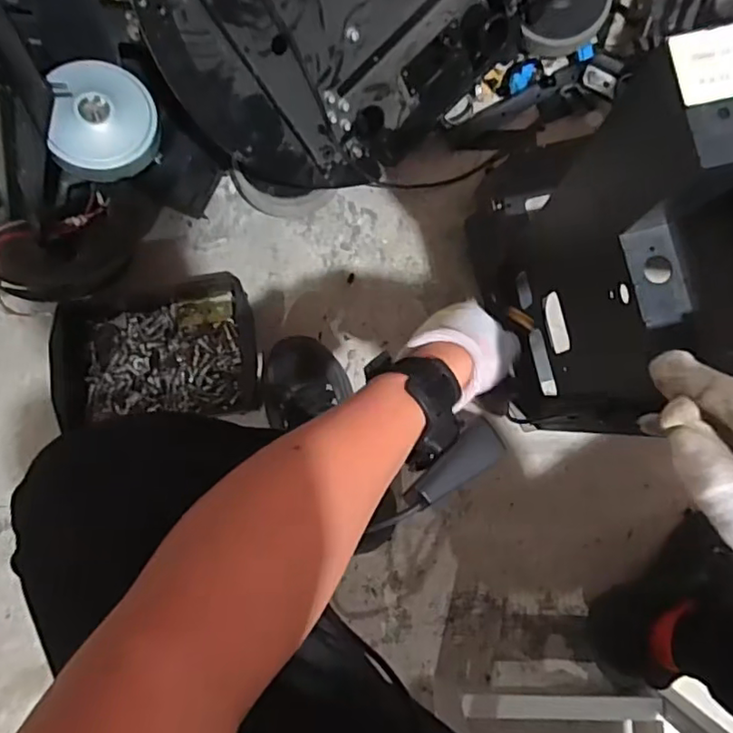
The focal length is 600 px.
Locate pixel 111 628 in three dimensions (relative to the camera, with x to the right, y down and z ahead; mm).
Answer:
(-98, 100, 235)

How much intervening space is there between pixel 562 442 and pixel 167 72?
61.7 centimetres

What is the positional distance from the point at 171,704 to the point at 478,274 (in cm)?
67.7

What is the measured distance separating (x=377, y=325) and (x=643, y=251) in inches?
17.29

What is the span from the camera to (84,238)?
76.3 centimetres

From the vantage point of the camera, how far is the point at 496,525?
765 mm

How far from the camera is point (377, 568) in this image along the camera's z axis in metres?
0.77

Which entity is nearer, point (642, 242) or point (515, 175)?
point (642, 242)

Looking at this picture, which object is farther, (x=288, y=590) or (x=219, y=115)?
(x=219, y=115)

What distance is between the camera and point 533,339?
70.4 centimetres

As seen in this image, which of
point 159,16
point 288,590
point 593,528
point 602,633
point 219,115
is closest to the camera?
point 288,590

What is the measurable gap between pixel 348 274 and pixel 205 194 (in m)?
0.23

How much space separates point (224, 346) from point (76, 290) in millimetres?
201

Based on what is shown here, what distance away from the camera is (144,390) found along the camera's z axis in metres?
0.80

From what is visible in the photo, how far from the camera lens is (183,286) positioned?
81.9 centimetres

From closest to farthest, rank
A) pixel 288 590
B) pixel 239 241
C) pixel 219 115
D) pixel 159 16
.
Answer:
1. pixel 288 590
2. pixel 159 16
3. pixel 219 115
4. pixel 239 241

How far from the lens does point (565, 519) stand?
763 mm

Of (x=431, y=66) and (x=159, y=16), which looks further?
(x=431, y=66)

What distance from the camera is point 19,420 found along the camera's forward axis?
83.6cm

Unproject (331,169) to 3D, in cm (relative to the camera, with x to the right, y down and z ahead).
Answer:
(-4.4, -24.9, 74.7)

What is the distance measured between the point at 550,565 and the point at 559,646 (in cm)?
9.4

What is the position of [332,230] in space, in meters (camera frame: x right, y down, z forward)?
(-0.047, -0.194, 0.844)

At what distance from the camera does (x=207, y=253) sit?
84.6 cm
